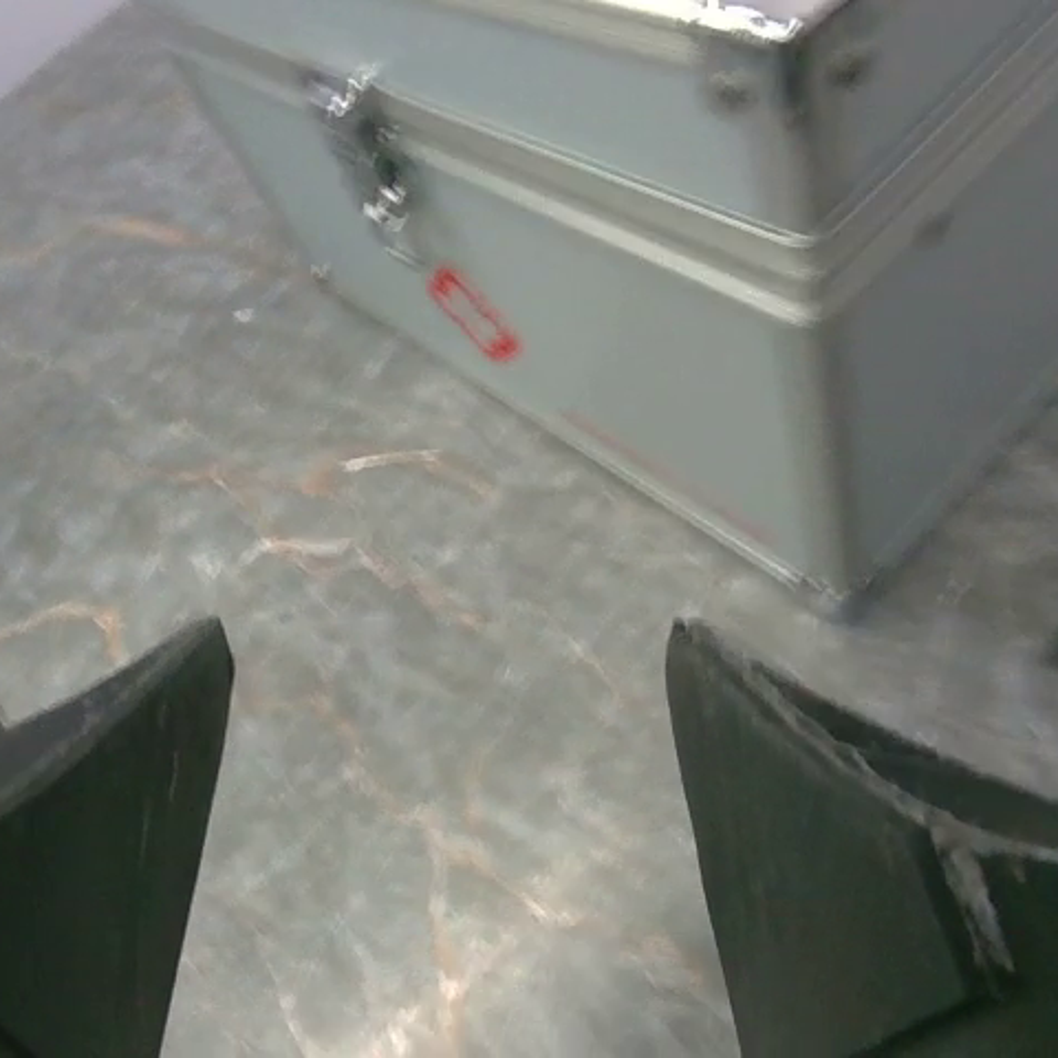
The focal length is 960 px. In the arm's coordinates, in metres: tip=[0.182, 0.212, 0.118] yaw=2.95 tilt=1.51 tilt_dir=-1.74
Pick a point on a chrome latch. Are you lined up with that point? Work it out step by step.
Chrome latch: at (366, 144)
Spot straight below the gripper: (603, 839)
Gap right in the image ≈ -0.017 m
Gap up in the image ≈ 0.127 m
Image right, in the arm's axes = (cos(yaw), sin(yaw)) = (cos(2.95), sin(2.95)) = (-0.982, 0.190)
Image up, in the arm's axes = (-sin(yaw), cos(yaw)) = (-0.190, -0.982)
Move = gap right × image right + gap up × image up = -0.017 × (-0.982, 0.190) + 0.127 × (-0.190, -0.982) = (-0.007, -0.128) m
Target = tip + move = (0.182, 0.212) + (-0.007, -0.128) = (0.175, 0.084) m
Distance to move = √((-0.007)² + (-0.128)²) = 0.128 m
Lined up (within 0.02 m)? 0.128 ≥ 0.02, so no
